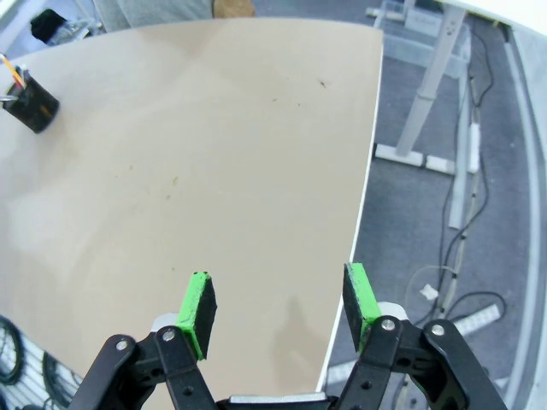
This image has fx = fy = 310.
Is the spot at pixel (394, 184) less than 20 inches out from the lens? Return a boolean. False
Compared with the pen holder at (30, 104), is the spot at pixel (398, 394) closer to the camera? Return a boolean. False
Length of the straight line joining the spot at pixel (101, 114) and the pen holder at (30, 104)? 6.2 inches.
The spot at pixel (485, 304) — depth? 40.2 inches.
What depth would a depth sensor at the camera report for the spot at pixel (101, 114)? 17.3 inches.
